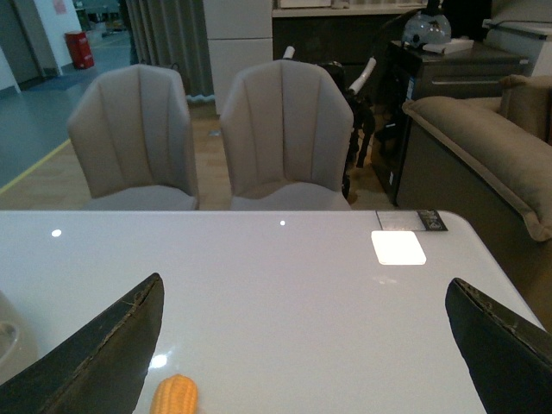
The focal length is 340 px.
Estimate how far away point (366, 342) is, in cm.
49.5
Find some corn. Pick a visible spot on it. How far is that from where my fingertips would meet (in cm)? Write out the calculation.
Where the fingertips would meet: pixel (303, 288), depth ~ 10.0 cm
Corn: pixel (175, 397), depth ~ 36.1 cm
Forward = object depth - fingertip depth = 36.1 - 10.0 = 26.1 cm
Right of the fingertips ~ -11.4 cm
Down from the fingertips ~ 17.5 cm
Distance = sqrt(forward**2 + right**2 + down**2) = sqrt(26.1**2 + (-11.4)**2 + 17.5**2) = 33.4 cm
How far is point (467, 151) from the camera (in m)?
1.235
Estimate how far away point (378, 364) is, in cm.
46.6
